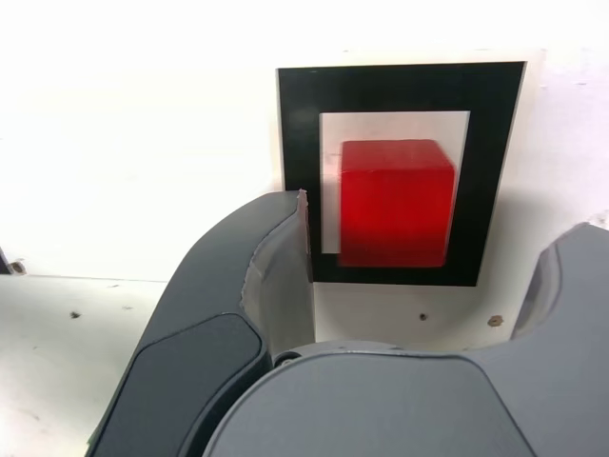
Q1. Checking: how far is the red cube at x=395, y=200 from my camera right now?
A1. ~5.2 inches

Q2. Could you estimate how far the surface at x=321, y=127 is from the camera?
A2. ~6.4 inches

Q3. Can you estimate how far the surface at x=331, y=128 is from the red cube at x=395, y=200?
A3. ~1.9 inches

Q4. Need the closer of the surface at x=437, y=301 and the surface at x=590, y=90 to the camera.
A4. the surface at x=590, y=90

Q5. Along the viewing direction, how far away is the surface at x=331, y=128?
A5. ~6.4 inches

